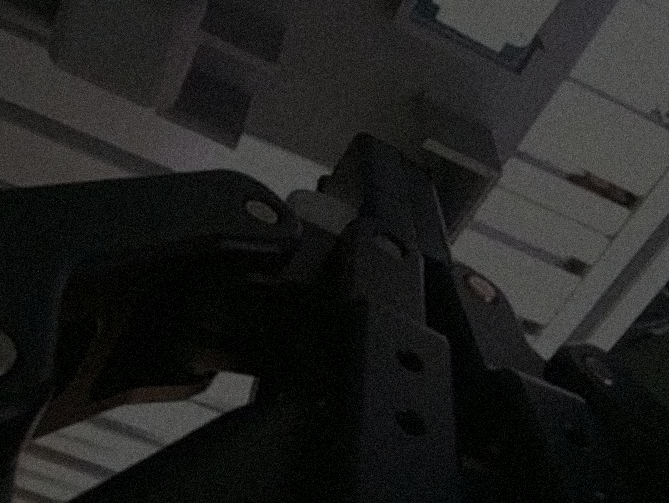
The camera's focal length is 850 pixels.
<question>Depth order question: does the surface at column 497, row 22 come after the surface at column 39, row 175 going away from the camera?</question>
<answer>Nope.</answer>
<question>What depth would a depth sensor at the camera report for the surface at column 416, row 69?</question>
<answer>Approx. 334 millimeters.</answer>
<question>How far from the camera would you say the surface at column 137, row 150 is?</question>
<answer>Approx. 366 millimeters.</answer>
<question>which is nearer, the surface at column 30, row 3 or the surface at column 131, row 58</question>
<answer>The surface at column 131, row 58.</answer>
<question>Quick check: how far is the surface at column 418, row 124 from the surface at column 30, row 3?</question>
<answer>Approx. 156 millimeters.</answer>
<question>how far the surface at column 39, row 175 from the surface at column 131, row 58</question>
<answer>Approx. 204 millimeters.</answer>
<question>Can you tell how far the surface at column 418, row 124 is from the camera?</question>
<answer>Approx. 348 millimeters.</answer>
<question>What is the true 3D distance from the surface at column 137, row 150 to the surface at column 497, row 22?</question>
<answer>Approx. 162 millimeters.</answer>
